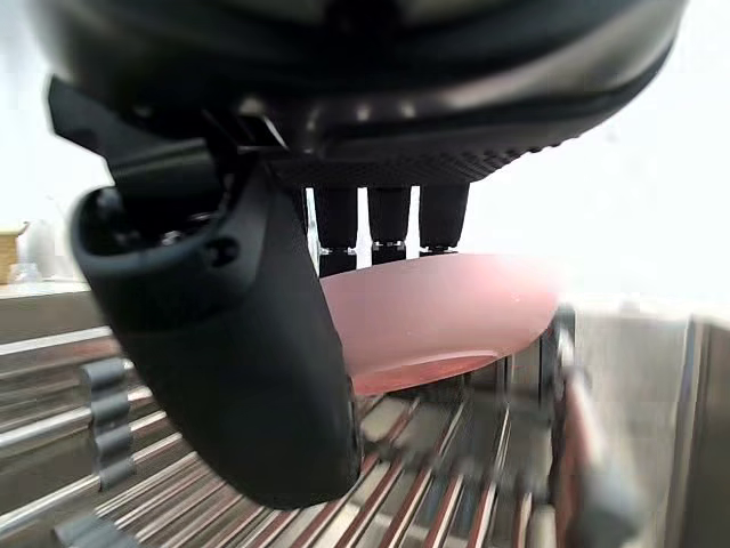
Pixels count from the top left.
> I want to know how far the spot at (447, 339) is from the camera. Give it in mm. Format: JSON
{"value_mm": 88}
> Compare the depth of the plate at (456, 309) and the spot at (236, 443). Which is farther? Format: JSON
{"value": "plate at (456, 309)"}
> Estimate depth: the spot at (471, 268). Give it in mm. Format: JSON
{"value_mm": 95}
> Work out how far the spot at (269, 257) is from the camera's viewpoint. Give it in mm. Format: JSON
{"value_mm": 53}
